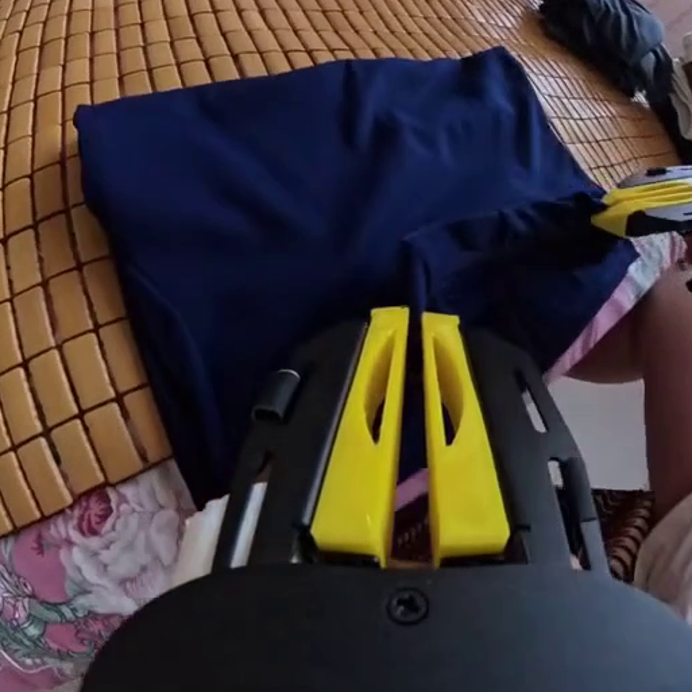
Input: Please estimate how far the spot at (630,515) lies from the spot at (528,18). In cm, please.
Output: 79.5
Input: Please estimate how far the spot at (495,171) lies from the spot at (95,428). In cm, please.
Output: 37.0
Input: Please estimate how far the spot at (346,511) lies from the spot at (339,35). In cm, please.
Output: 42.9
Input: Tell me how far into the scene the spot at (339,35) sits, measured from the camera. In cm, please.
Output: 31.5
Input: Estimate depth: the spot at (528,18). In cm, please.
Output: 45.9
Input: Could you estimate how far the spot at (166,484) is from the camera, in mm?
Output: 195
